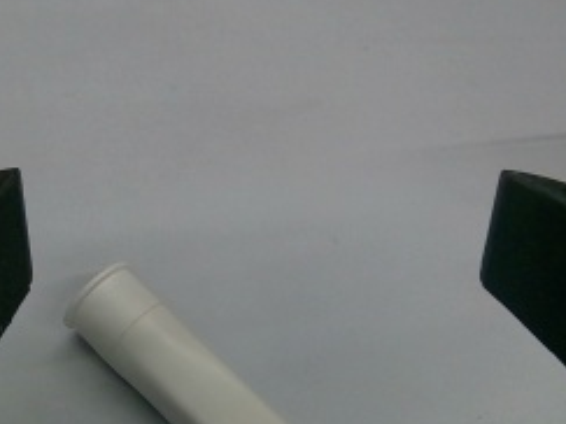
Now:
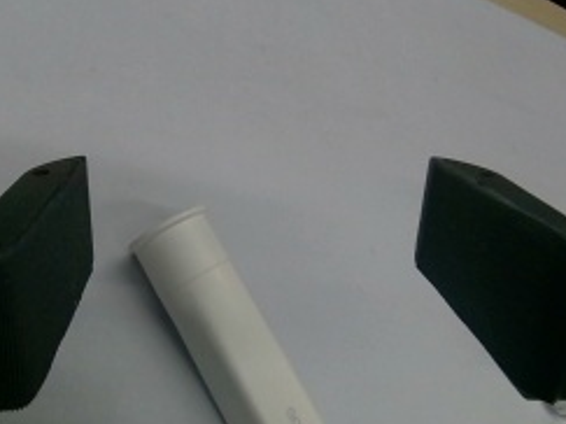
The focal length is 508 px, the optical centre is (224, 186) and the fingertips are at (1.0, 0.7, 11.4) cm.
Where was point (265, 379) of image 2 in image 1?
[222, 409]
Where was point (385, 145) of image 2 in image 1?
[329, 132]
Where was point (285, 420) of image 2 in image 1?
out of view
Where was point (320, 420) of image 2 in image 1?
out of view
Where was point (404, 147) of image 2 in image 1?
[350, 127]
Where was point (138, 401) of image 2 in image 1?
out of view
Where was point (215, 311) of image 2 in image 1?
[154, 357]
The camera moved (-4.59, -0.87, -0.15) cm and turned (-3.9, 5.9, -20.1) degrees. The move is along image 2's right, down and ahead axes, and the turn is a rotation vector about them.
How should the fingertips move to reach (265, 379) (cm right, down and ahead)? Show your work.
Same point in image 1: (222, 409)
Lens distortion: small
Without the rotation = (222, 409) rotated by (3.9, -5.9, 20.1) degrees = (101, 349)
Disparity in x = 101 - 265 = -164 px
Pixels from centre = 101 - 224 = -123 px
Depth = (focal length * move right - pixels from centre * move ahead) / disparity = (508 * (-4.59) - (-123) * (-0.15)) / (-164) = (-2331.72 - 18.45) / (-164) = -2350.17 / (-164) = 14.3 cm
Right of the camera = (x - centre x) * depth / focal length = (265 - 224) * 14.3 / 508 = 1.2 cm
Down from the camera = (y - centre y) * depth / focal length = (379 - 186) * 14.3 / 508 = 5.4 cm
From the fingertips = (right, down, depth) - fingertips = (1.2, 5.4, 14.3) - (1.0, 0.7, 11.4) = (0.2, 4.7, 2.9) cm
Between the fingers? no
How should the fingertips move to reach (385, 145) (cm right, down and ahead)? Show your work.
Same point in image 1: (329, 132)
Lens distortion: small
Without the rotation = (329, 132) rotated by (3.9, -5.9, 20.1) degrees = (295, 129)
Disparity in x = 295 - 385 = -90 px
Pixels from centre = 295 - 224 = 71 px
Depth = (focal length * move right - pixels from centre * move ahead) / disparity = (508 * (-4.59) - 71 * (-0.15)) / (-90) = (-2331.72 - (-10.65)) / (-90) = -2321.07 / (-90) = 25.8 cm
Right of the camera = (x - centre x) * depth / focal length = (385 - 224) * 25.8 / 508 = 8.2 cm
Down from the camera = (y - centre y) * depth / focal length = (145 - 186) * 25.8 / 508 = -2.1 cm
From the fingertips = (right, down, depth) - fingertips = (8.2, -2.1, 25.8) - (1.0, 0.7, 11.4) = (7.2, -2.8, 14.4) cm
Between the fingers? no
